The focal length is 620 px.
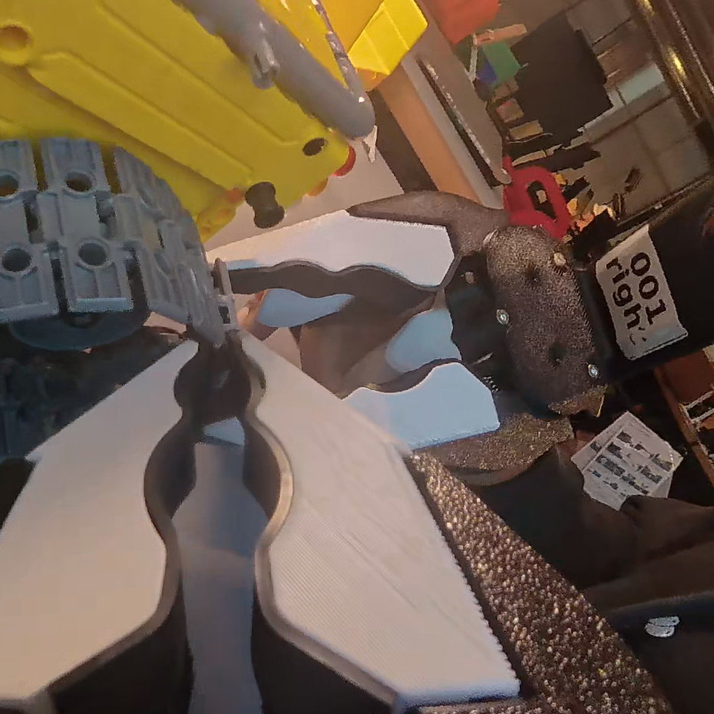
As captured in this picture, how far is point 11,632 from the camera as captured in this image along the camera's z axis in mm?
61

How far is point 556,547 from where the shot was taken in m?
0.37

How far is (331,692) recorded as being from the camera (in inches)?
2.64

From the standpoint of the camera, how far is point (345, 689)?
0.07 meters

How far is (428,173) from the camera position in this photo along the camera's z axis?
0.76 metres

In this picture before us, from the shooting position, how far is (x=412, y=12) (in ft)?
2.17

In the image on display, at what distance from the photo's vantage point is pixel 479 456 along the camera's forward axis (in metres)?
0.21
